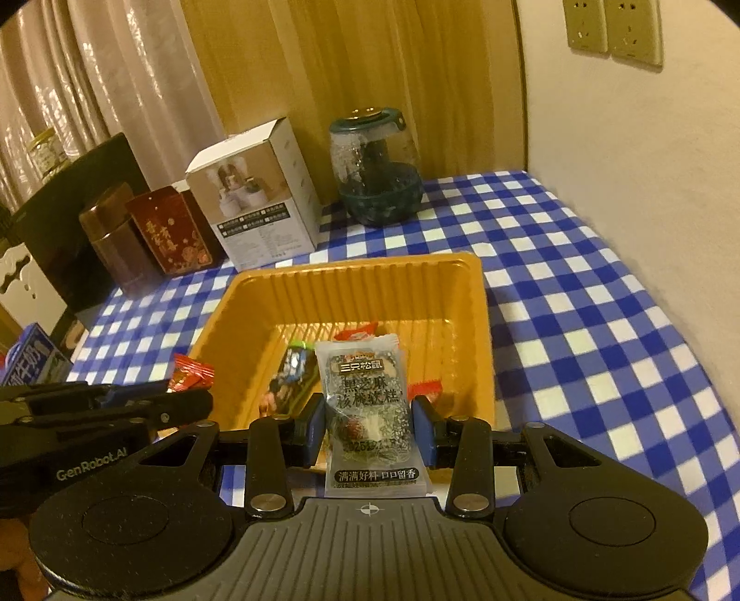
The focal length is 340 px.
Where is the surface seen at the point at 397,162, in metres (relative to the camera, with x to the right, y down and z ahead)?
(0.036, -0.212, 0.430)

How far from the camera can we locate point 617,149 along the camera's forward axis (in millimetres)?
295

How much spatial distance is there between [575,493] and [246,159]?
44.9 centimetres

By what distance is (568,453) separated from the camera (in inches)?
2.79

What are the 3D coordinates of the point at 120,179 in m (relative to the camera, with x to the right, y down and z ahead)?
(-0.665, -0.374, 0.690)

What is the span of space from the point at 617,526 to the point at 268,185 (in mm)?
461

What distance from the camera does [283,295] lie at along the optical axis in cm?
37.8

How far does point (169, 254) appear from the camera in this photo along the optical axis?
0.505 meters

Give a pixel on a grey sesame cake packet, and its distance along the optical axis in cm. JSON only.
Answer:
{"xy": [365, 402], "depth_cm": 13.6}

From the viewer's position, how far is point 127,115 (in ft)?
3.345

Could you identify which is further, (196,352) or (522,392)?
(196,352)

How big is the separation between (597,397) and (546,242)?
0.229m

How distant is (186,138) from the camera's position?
1176 millimetres

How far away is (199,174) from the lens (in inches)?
15.32

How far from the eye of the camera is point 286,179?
413 mm

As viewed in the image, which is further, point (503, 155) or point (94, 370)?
point (503, 155)

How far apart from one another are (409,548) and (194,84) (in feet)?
5.130

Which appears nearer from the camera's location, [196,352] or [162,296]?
[196,352]
